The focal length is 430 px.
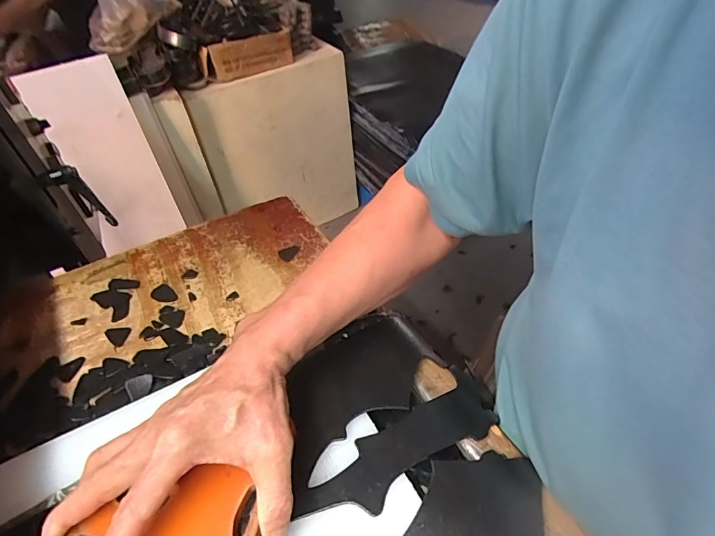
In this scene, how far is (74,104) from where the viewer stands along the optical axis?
121.0 centimetres

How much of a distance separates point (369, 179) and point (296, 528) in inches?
60.06

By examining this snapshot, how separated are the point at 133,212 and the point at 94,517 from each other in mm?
1335

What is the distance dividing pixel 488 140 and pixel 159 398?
33.9 centimetres

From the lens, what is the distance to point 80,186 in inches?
25.13

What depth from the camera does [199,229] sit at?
574 mm

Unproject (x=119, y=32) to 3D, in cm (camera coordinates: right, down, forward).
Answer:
(-83.6, -82.5, 150.7)

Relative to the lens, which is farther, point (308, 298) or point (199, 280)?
point (199, 280)

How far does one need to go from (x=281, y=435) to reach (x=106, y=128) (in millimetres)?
1351

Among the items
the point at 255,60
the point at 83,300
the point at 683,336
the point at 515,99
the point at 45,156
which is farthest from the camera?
the point at 255,60

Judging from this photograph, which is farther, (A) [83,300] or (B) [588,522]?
(A) [83,300]

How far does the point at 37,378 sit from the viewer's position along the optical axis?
421 mm

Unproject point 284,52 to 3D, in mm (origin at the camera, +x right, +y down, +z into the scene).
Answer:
(-248, -730, 1453)

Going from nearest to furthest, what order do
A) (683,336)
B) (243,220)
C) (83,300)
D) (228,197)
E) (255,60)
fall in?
(683,336) < (83,300) < (243,220) < (255,60) < (228,197)

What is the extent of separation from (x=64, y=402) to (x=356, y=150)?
4.937ft

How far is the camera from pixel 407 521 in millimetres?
285

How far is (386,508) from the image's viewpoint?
11.50 inches

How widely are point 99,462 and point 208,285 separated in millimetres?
241

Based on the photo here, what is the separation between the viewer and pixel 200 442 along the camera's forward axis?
265 millimetres

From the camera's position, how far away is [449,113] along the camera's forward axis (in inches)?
12.57

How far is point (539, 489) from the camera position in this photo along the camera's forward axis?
298mm

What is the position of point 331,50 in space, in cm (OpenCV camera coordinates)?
(-9.3, -76.8, 151.4)
